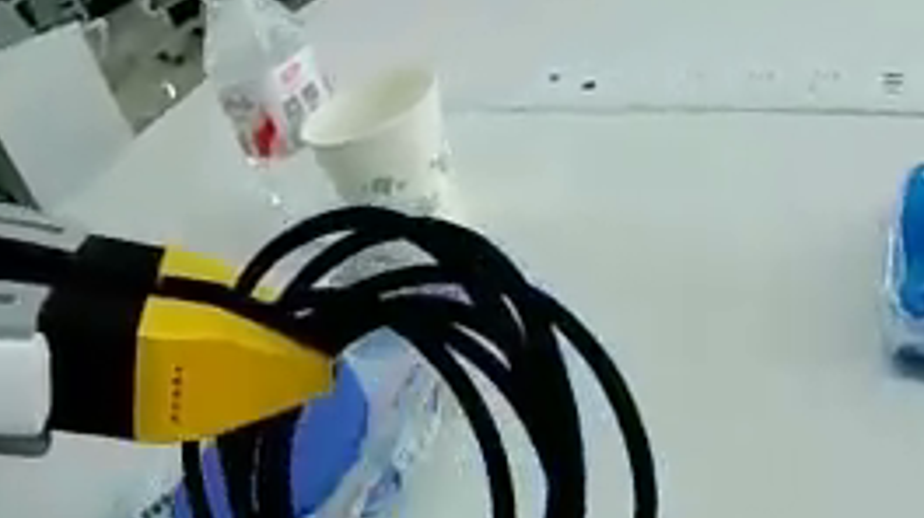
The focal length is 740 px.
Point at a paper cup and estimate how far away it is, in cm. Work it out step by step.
Position in the image: (379, 134)
Edges: (315, 156), (444, 138)
Size in pixels = √((444 − 315)² + (156 − 138)²) = 130 px
Actual size ≈ 6.6 cm
Depth = focal length × actual size ÷ size in pixels = 740 × 6.6 ÷ 130 = 37.6 cm
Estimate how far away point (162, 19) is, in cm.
395.7
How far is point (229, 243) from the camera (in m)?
0.47
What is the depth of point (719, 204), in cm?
37.1
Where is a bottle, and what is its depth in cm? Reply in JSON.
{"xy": [260, 64], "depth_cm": 37.7}
